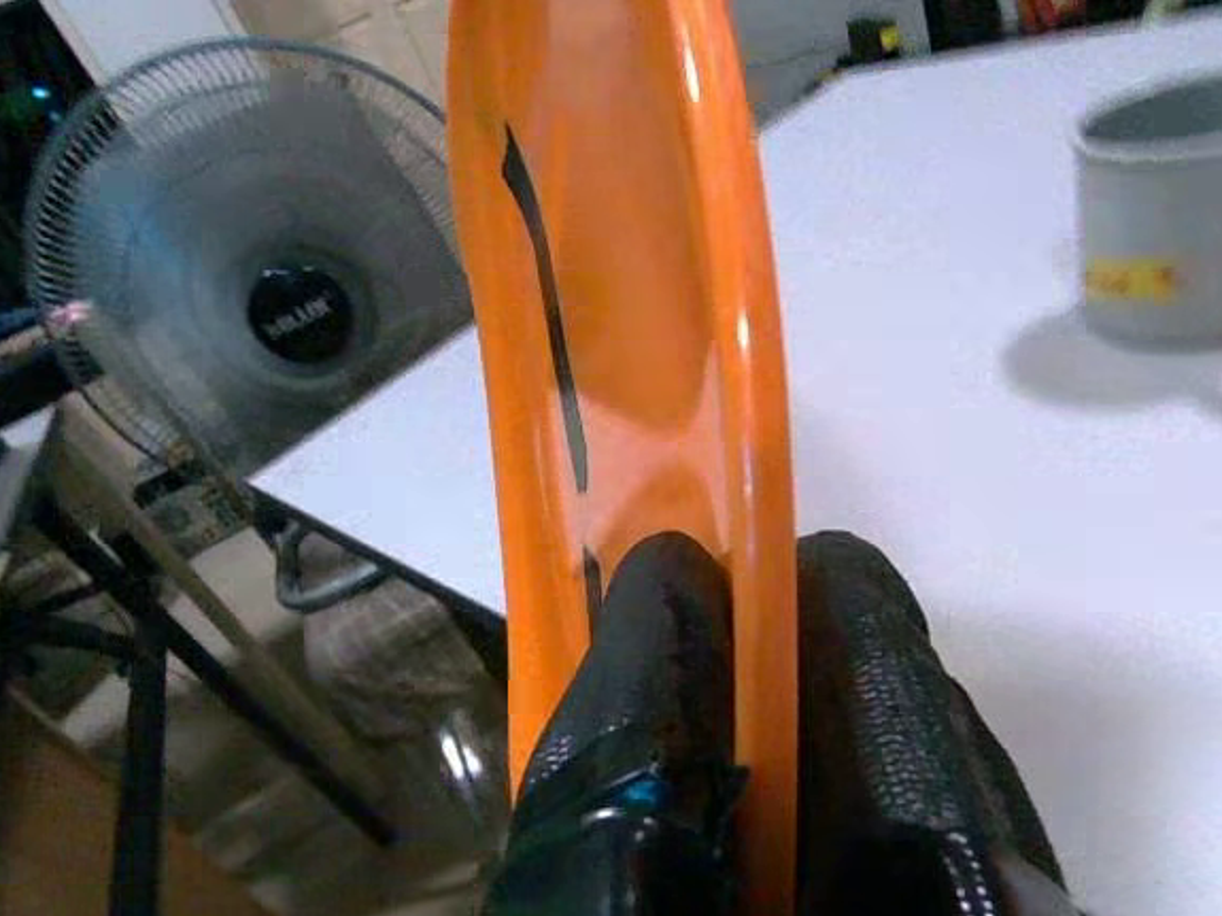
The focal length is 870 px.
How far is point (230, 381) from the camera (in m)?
0.833
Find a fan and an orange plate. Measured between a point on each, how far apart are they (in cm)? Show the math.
Fan: pixel (241, 249), depth ≈ 80.5 cm
Orange plate: pixel (585, 447), depth ≈ 17.3 cm
Gap across the image ≈ 44.9 cm
Depth gap = 80.5 - 17.3 = 63.2 cm
Straight-line distance = sqrt(gap across the image^2 + depth gap^2) = sqrt(44.9^2 + 63.2^2) = 77.5 cm
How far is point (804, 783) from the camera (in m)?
0.063
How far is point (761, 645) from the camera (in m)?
0.063
